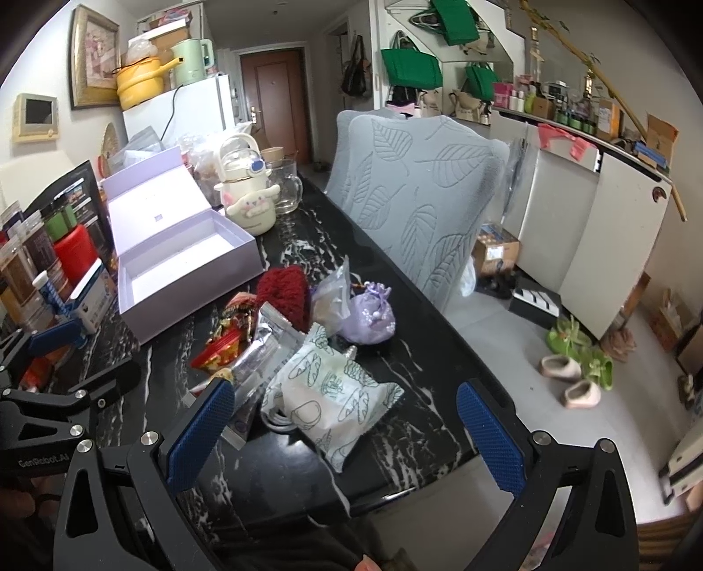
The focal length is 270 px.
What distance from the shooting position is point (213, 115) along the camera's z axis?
0.875 m

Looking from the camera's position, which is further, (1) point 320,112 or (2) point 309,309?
(1) point 320,112

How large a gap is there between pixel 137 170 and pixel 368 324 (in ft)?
2.154

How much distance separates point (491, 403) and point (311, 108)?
165.24 inches

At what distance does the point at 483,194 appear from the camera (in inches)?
13.00

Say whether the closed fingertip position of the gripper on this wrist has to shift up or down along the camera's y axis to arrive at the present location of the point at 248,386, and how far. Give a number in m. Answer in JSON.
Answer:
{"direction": "down", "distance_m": 0.035}

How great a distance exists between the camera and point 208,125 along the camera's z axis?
0.892 m

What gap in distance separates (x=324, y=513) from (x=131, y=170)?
29.46 inches

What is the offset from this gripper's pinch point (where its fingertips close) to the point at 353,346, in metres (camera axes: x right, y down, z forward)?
(0.006, 0.012, 0.150)

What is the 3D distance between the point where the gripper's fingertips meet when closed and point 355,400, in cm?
7.6

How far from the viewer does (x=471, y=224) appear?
368 millimetres

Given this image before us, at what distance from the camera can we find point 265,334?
228 millimetres

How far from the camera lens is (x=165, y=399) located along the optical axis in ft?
0.775

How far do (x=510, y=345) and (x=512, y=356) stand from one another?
0.070 m

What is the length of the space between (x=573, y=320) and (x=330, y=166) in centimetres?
338.0

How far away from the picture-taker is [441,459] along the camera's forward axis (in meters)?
0.188

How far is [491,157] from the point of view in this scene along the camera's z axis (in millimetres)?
293

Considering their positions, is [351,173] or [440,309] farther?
[351,173]

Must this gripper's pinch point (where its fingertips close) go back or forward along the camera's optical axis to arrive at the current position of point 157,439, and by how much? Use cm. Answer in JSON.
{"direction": "back", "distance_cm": 6.9}

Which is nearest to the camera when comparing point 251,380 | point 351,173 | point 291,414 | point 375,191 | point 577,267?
point 291,414

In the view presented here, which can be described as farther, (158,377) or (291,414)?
(158,377)

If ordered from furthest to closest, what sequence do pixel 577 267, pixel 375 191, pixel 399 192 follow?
1. pixel 577 267
2. pixel 375 191
3. pixel 399 192

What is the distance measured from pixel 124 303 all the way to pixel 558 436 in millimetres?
1395

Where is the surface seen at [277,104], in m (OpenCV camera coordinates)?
(-0.997, -2.813, 3.071)

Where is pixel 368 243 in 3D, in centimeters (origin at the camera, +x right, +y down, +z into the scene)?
(3.7, -9.3, 44.7)

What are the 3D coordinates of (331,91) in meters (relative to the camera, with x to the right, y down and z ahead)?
(-0.188, -2.598, 2.644)

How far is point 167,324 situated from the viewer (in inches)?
12.41
